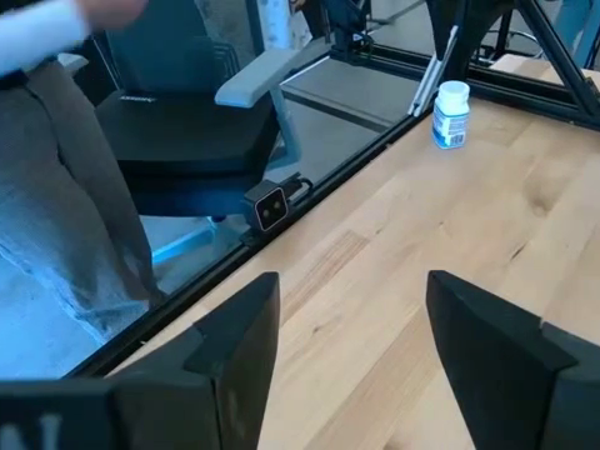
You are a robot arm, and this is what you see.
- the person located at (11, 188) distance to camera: 69.8 cm
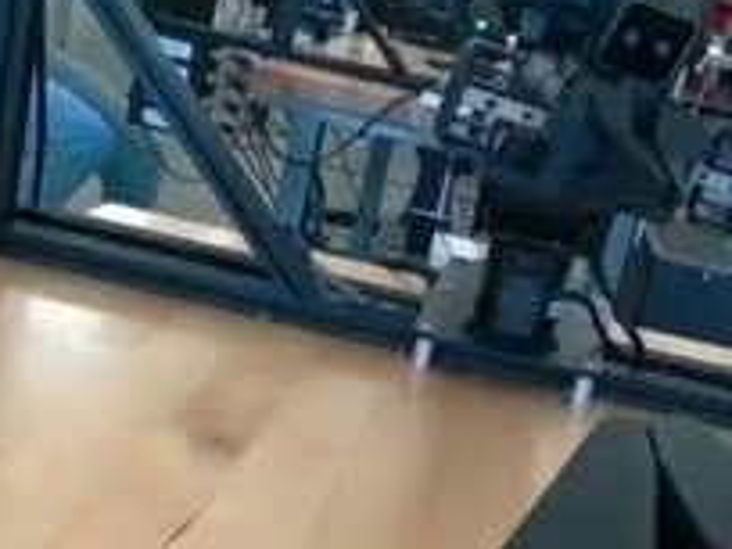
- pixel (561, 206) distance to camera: 74.1 cm
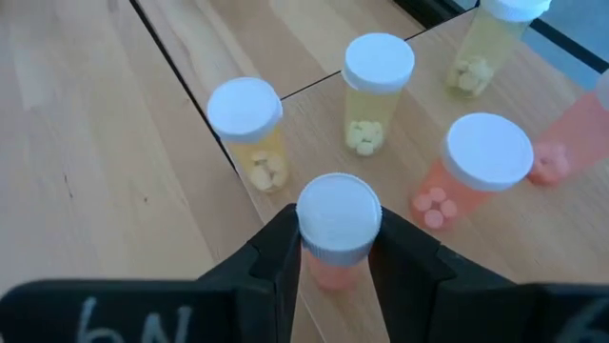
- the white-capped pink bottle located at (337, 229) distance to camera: 8.8 cm
